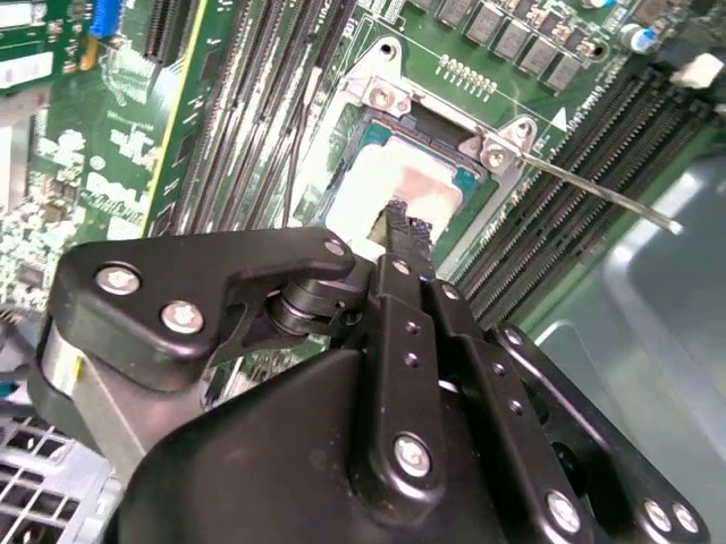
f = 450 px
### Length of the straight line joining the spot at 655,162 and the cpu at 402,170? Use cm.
Close to 9.3 centimeters.

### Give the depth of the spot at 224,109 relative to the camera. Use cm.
15.9 centimeters or so.

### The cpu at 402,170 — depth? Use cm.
Roughly 16.4 centimeters from the viewpoint.

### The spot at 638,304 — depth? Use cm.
About 16.7 centimeters from the camera.

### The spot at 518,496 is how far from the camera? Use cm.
6.6 centimeters or so.

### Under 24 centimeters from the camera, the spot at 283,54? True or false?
True

